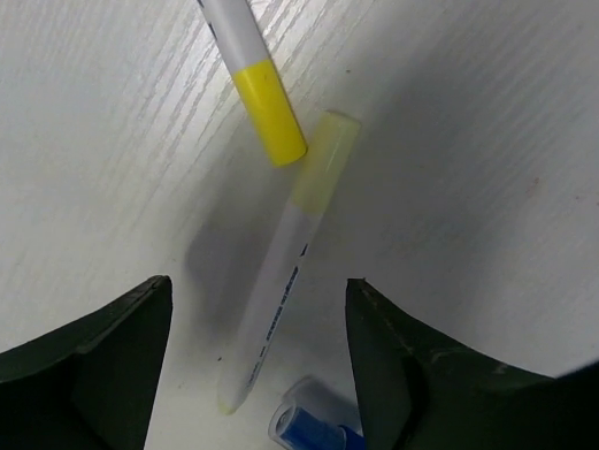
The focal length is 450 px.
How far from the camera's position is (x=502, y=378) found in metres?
0.07

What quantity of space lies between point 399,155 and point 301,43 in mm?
46

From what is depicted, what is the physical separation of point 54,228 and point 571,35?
0.18m

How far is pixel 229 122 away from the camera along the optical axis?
0.473 feet

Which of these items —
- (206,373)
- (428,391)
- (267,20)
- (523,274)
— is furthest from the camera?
(206,373)

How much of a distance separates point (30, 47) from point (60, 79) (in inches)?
0.50

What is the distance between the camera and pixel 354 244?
0.515 feet

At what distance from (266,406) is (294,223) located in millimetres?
84

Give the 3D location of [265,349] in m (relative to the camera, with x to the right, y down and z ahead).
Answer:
(-0.014, 0.049, 0.176)

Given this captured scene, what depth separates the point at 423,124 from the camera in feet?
0.46

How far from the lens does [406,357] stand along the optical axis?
83 millimetres

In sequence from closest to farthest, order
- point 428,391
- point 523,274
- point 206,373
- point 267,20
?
point 428,391
point 267,20
point 523,274
point 206,373

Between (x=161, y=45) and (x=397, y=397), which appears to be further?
(x=161, y=45)

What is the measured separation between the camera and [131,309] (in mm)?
110

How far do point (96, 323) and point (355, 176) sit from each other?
3.53 inches

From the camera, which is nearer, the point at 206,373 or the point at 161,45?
the point at 161,45

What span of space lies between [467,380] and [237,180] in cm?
10.3

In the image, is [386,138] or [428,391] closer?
[428,391]

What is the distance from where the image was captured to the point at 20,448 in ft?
0.20

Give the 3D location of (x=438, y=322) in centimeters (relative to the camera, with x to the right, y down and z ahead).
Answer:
(5.1, 3.6, 16.7)

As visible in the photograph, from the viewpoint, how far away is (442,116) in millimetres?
140

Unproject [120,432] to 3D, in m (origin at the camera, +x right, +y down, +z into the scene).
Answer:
(-0.041, 0.048, 0.100)

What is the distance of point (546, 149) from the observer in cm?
14.2
